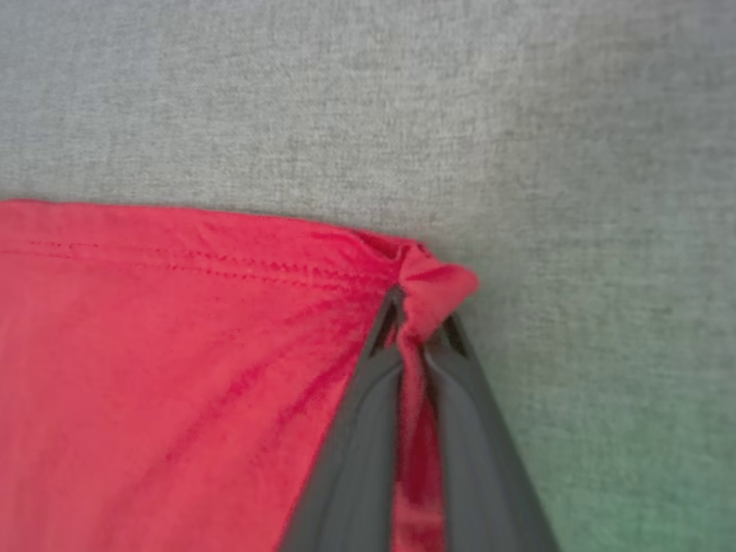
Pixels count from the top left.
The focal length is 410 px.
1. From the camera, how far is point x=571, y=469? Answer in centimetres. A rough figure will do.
Approximately 9 centimeters.
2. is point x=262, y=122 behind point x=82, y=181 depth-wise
nope
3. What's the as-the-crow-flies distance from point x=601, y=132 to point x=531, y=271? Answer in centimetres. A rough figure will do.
Around 3 centimeters.
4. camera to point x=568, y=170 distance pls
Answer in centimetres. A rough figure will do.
It's about 9 centimeters away.
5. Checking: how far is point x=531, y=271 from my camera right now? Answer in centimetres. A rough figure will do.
Around 9 centimeters.
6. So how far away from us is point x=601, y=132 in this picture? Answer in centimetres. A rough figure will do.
Somewhere near 8 centimeters.
